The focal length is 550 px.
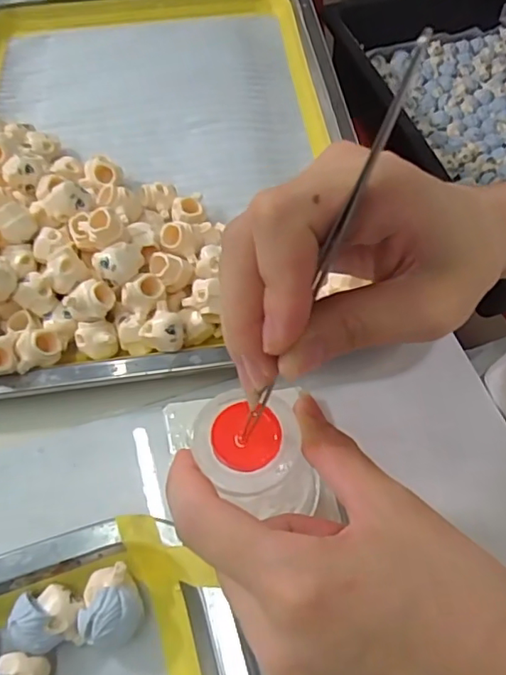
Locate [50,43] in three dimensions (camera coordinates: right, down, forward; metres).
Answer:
(-0.163, -0.236, 0.452)

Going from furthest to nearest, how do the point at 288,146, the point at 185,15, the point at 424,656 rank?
the point at 185,15 > the point at 288,146 > the point at 424,656

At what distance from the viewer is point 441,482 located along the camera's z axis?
257mm

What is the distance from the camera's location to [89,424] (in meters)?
0.280

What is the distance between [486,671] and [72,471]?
0.192 metres

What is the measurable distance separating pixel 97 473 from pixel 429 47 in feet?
2.342

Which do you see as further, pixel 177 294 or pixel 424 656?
pixel 177 294

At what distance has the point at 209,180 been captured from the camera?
0.358m

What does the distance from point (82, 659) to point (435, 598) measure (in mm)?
149

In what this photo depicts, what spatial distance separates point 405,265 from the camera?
17.2 centimetres

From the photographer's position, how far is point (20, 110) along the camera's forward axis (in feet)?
1.344

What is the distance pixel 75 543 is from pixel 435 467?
165mm

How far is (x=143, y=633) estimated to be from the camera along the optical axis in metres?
0.229

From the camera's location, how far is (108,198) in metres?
0.310

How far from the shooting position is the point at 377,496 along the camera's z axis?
181 mm

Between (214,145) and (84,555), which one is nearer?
(84,555)

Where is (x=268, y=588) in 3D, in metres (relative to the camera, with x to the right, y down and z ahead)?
(0.004, 0.069, 0.153)

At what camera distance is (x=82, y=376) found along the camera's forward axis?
27.4 centimetres

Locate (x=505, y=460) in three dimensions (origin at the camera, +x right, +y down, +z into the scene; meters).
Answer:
(0.120, 0.059, 0.259)

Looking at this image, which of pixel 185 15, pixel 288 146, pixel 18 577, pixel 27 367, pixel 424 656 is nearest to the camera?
pixel 424 656

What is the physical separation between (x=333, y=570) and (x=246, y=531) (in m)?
0.028

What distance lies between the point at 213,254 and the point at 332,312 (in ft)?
0.423

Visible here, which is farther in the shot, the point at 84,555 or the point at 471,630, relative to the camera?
the point at 84,555
